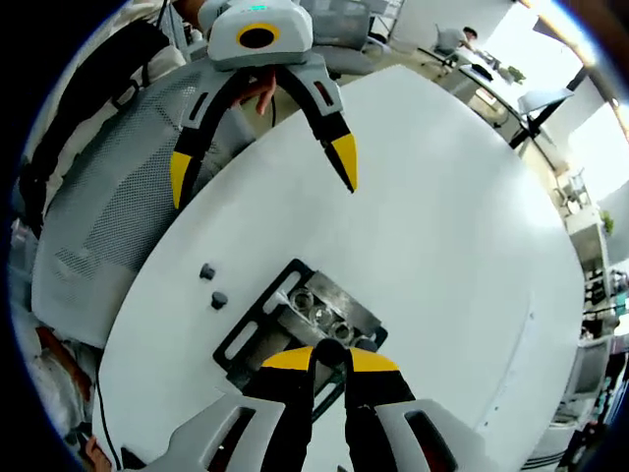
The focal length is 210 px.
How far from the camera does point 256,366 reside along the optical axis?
175 millimetres

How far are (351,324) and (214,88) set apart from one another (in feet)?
0.78

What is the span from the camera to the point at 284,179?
0.26m

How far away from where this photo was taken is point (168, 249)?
8.46 inches

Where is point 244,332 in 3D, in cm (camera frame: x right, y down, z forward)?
(-8.8, 9.0, 20.2)

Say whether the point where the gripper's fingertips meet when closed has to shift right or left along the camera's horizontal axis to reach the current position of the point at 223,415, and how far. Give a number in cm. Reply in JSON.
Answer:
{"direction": "left", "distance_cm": 3.4}

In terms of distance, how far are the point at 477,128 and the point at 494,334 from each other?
52.1 cm

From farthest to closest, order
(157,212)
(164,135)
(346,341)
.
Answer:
(157,212)
(164,135)
(346,341)

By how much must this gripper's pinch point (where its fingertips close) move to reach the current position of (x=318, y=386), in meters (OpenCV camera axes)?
(-0.010, 0.074, 0.050)

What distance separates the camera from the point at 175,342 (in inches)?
7.33

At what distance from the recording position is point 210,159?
26.2cm

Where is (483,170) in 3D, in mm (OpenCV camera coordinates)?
(342, -172, 333)

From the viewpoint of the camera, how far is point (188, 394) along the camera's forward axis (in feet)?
0.55

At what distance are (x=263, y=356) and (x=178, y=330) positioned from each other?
4.61 inches

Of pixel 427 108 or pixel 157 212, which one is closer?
pixel 157 212

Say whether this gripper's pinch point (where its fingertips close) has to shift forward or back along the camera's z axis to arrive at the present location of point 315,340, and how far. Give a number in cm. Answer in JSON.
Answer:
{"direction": "forward", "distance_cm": 4.6}

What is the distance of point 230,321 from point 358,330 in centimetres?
13.8

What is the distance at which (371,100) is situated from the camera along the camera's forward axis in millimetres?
336

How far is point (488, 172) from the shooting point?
1.103 feet

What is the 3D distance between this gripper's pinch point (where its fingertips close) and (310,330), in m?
0.05

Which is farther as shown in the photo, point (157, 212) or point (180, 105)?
point (157, 212)

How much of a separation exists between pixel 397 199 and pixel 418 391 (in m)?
0.26

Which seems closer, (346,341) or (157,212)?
(346,341)

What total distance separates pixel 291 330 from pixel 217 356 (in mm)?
102

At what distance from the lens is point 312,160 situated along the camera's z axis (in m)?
0.27

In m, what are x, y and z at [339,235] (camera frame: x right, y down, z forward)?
(0.017, -0.017, 0.248)

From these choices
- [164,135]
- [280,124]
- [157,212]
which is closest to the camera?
[164,135]
